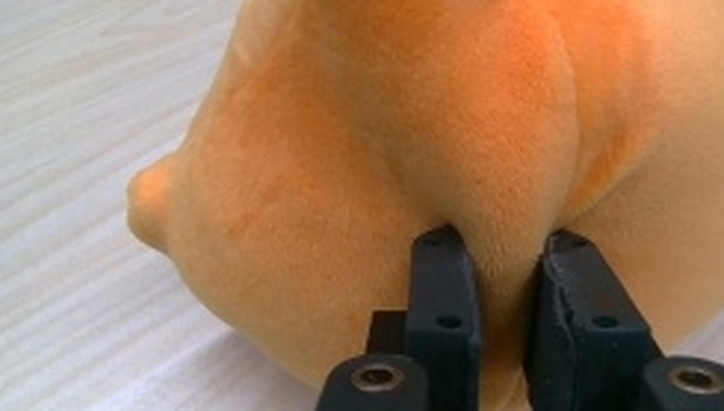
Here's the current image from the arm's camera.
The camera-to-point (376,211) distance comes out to 9.8 cm.
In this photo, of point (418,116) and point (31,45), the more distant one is point (31,45).
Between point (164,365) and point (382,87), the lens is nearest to point (382,87).
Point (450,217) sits 9.4 cm from the camera.
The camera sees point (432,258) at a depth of 8.9 cm.
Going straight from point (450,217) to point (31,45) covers 23.1 cm.
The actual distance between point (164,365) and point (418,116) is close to 11.9 cm.
